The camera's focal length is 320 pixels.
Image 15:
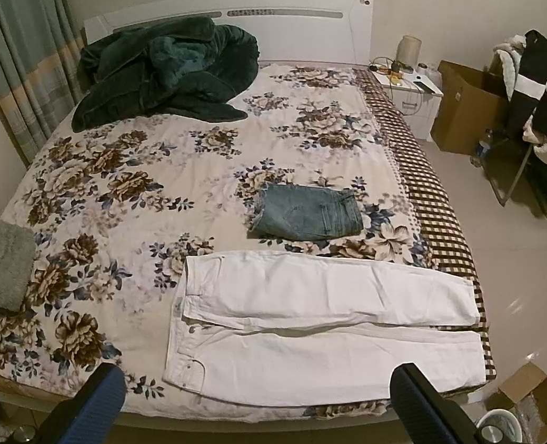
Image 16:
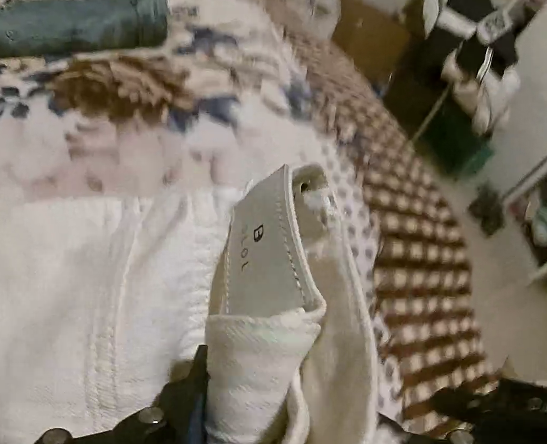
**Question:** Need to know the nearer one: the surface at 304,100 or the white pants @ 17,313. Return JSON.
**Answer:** {"estimate": "white pants @ 17,313"}

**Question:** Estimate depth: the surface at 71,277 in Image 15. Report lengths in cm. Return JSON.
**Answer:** {"estimate_cm": 77.2}

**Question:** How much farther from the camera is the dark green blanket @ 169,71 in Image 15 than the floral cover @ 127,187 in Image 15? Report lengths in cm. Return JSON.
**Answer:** {"estimate_cm": 37.8}

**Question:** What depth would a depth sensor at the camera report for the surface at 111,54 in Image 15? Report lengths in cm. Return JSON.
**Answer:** {"estimate_cm": 176.4}

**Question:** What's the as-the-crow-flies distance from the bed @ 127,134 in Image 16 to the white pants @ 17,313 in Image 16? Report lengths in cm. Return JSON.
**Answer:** {"estimate_cm": 18.1}

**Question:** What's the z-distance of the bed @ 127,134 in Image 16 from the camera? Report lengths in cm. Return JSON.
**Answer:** {"estimate_cm": 25.8}

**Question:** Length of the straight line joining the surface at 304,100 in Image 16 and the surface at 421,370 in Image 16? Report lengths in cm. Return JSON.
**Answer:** {"estimate_cm": 35.2}

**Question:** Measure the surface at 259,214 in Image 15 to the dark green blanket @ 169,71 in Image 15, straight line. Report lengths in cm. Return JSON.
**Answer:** {"estimate_cm": 99.5}

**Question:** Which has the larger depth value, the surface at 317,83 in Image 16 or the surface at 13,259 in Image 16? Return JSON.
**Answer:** {"estimate": "surface at 317,83 in Image 16"}

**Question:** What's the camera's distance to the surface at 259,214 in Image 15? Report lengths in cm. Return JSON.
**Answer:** {"estimate_cm": 91.3}

